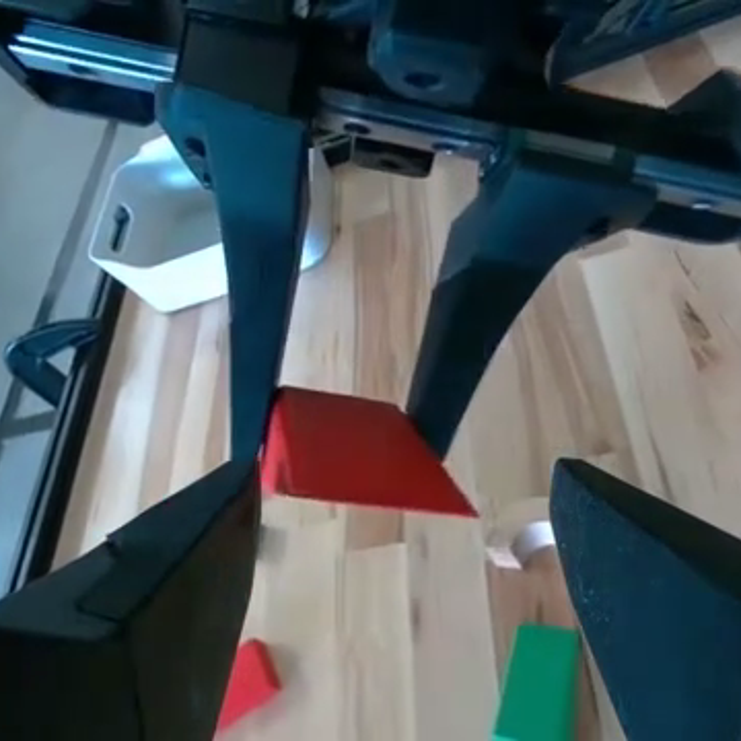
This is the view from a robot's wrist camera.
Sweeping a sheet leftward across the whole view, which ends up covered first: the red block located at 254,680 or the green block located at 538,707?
the green block
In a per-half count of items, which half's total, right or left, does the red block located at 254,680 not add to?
right
